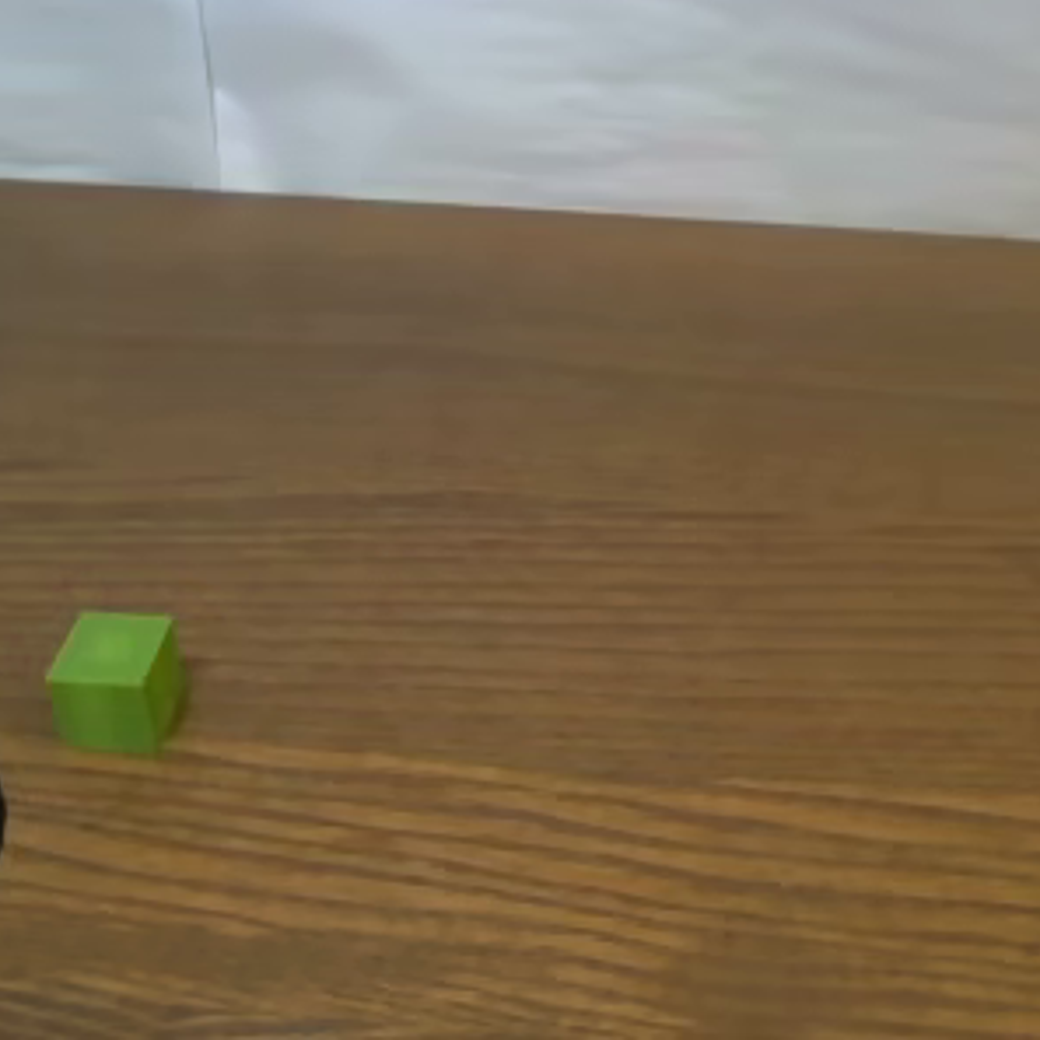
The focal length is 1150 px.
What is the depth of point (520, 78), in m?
0.61
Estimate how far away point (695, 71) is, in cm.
60.6
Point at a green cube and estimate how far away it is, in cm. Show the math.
Pixel: (117, 670)
Edge pixels: (115, 614), (115, 751)
Size in pixels = 751 - 614 = 137 px
Physical size ≈ 3.7 cm
Distance = focal length * physical size / size in pixels = 1150 * 3.7 / 137 = 31.1 cm
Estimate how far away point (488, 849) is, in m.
0.29
